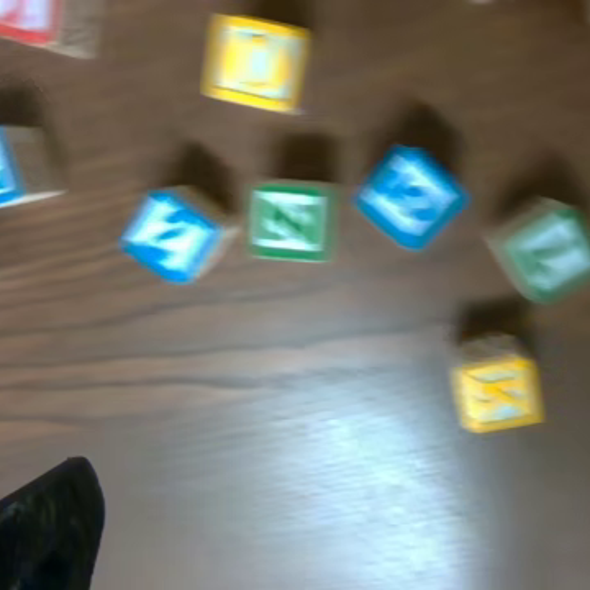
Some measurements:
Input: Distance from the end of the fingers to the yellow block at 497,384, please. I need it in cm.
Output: The distance from the fingertips to the yellow block at 497,384 is 14.3 centimeters.
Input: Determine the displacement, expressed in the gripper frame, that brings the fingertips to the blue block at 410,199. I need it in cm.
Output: The hand-frame displacement from the fingertips to the blue block at 410,199 is 2.2 centimeters right, 1.9 centimeters up and 13.0 centimeters forward.
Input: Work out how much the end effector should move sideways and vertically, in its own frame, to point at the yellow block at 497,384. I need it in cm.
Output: The sideways and vertical offset from the gripper's axis to the yellow block at 497,384 is 6.0 centimeters right and 5.7 centimeters down.
